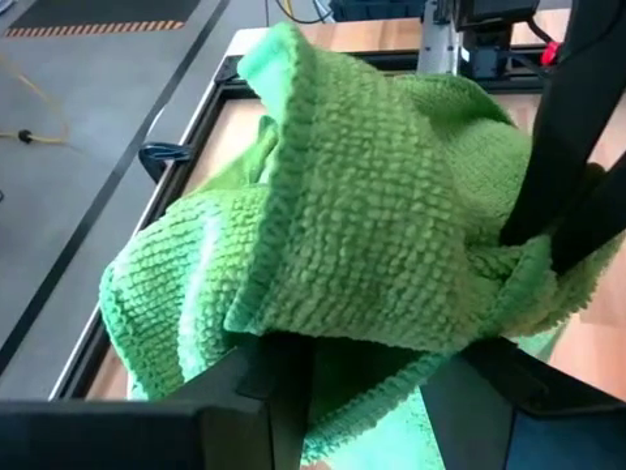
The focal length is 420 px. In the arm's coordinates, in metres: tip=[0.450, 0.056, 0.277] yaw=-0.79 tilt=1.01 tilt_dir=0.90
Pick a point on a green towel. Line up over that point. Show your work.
Green towel: at (386, 209)
Going straight down, the gripper lands at: (363, 313)
Error right in the image ≈ 0.009 m
Error up in the image ≈ -0.008 m, ignoring height (the point only appears above the landing spot because of the viewpoint)
Image right, in the arm's axes = (cos(yaw), sin(yaw)) = (cos(-0.79), sin(-0.79)) = (0.704, -0.710)
Image up, in the arm's axes = (-sin(yaw), cos(yaw)) = (0.710, 0.704)
Move = error right × image right + error up × image up = 0.009 × (0.704, -0.710) + (-0.008) × (0.710, 0.704) = (0.001, -0.012) m
New position = tip + move = (0.450, 0.056) + (0.001, -0.012) = (0.451, 0.044) m
Length of the move = √(0.001² + (-0.012)²) = 0.012 m
Lined up already (within 0.02 m)? 0.012 < 0.02, so yes
